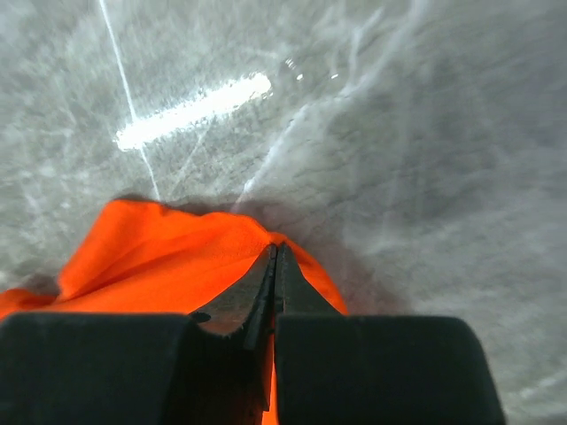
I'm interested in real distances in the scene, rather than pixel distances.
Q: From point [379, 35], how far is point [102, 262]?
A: 0.171 m
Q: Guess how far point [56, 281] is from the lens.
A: 0.205 m
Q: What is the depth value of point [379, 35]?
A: 0.125 m
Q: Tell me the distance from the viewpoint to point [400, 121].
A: 0.136 m
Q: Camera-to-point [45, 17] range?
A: 0.142 m
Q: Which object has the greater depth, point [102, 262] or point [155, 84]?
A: Point [102, 262]
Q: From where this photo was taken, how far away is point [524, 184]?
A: 0.138 m
